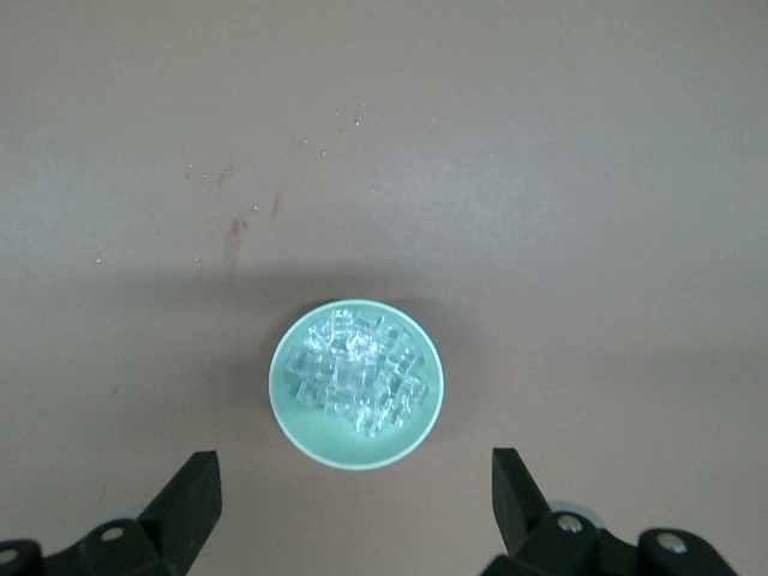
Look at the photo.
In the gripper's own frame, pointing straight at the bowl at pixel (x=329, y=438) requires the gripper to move down.
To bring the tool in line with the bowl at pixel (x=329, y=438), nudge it left.
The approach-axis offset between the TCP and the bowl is 21.6 centimetres.
